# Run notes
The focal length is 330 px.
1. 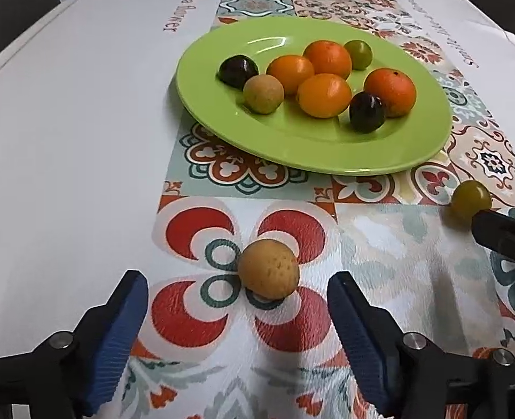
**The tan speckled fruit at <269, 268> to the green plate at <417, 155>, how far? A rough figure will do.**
The estimated distance from the green plate at <417, 155> to the tan speckled fruit at <269, 268> is 12 cm.

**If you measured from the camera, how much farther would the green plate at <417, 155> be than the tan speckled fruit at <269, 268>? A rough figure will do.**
The green plate at <417, 155> is farther from the camera than the tan speckled fruit at <269, 268> by 5 cm.

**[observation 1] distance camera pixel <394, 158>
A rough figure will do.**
The depth of pixel <394, 158> is 18 cm.

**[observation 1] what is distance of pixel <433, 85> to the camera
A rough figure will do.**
The range from the camera to pixel <433, 85> is 24 cm.

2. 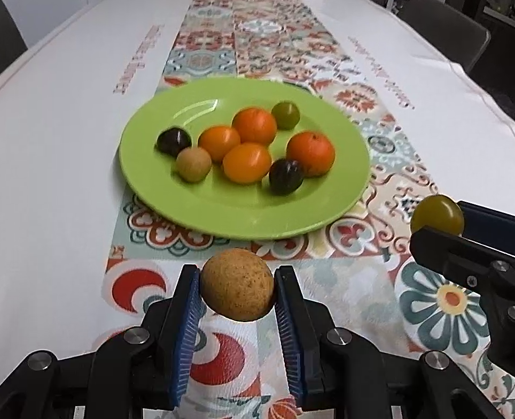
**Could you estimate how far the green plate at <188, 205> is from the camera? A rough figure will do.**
The camera is separated from the green plate at <188, 205> by 23 cm.

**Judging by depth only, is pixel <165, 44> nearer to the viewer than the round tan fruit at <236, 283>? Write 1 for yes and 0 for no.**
0

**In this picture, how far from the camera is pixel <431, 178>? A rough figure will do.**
The picture puts pixel <431, 178> at a depth of 30 cm.

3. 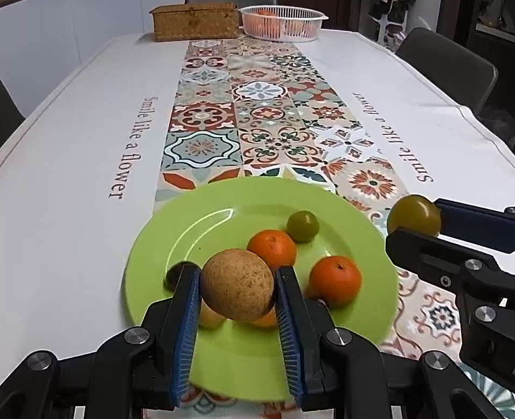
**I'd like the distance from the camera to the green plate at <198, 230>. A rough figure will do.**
From the lens, the green plate at <198, 230> is about 29 cm away.

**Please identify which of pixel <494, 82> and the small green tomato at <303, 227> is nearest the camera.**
Between the small green tomato at <303, 227> and pixel <494, 82>, the nearer to the camera turns out to be the small green tomato at <303, 227>.

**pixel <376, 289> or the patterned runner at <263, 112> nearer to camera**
Checking pixel <376, 289> against the patterned runner at <263, 112>, the one with less depth is pixel <376, 289>.

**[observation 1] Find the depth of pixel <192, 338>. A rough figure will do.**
The depth of pixel <192, 338> is 14 cm.

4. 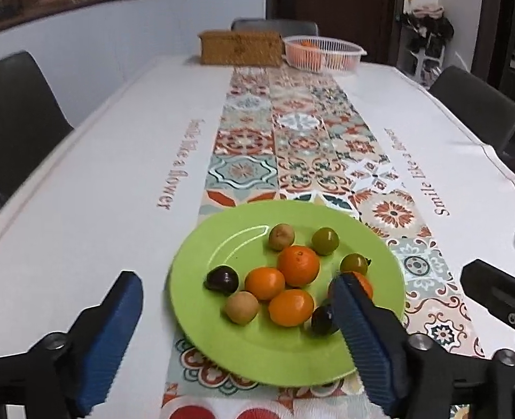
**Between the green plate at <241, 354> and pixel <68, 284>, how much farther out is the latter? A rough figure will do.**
Relative to the camera, pixel <68, 284> is deeper than the green plate at <241, 354> by 6 cm.

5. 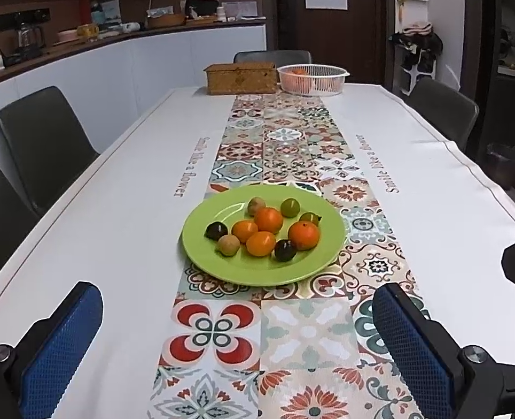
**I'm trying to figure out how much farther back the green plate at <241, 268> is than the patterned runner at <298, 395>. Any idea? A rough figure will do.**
The additional distance from the camera to the green plate at <241, 268>, beyond the patterned runner at <298, 395>, is 13 cm.

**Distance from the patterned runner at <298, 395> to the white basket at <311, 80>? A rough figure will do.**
Between the white basket at <311, 80> and the patterned runner at <298, 395>, the distance is 98 cm.

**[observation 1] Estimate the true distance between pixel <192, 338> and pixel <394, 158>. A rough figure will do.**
The actual distance between pixel <192, 338> and pixel <394, 158> is close to 15 cm.

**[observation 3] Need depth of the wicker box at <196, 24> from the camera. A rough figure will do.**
The z-distance from the camera to the wicker box at <196, 24> is 82 cm.

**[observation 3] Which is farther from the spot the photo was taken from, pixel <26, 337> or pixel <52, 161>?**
Of pixel <26, 337> and pixel <52, 161>, the more distant from the viewpoint is pixel <52, 161>.

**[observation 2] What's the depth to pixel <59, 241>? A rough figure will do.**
Pixel <59, 241> is at a depth of 21 cm.

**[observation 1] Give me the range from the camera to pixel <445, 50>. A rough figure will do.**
From where the picture was taken, pixel <445, 50> is about 34 cm away.

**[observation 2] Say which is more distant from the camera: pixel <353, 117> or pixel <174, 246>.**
Of pixel <353, 117> and pixel <174, 246>, the more remote from the camera is pixel <353, 117>.

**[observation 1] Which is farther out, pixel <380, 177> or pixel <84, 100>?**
In terms of distance to the camera, between pixel <380, 177> and pixel <84, 100> the larger belongs to pixel <84, 100>.

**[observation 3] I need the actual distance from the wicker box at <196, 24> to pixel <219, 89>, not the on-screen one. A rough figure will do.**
The distance from the wicker box at <196, 24> to pixel <219, 89> is 41 cm.

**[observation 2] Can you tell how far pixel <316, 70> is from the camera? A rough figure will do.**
The depth at pixel <316, 70> is 43 cm.

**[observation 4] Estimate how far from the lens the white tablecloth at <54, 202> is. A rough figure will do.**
The z-distance from the camera to the white tablecloth at <54, 202> is 39 cm.

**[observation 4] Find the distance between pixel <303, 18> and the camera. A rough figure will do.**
The distance from the camera to pixel <303, 18> is 205 cm.

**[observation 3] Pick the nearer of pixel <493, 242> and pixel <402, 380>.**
Between pixel <493, 242> and pixel <402, 380>, the one more in the foreground is pixel <402, 380>.

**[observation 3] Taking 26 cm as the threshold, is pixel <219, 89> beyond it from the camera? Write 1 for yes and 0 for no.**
1

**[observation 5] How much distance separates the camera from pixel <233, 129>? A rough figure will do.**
Pixel <233, 129> lies at roughly 82 cm from the camera.

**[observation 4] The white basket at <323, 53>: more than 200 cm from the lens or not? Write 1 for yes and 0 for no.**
0

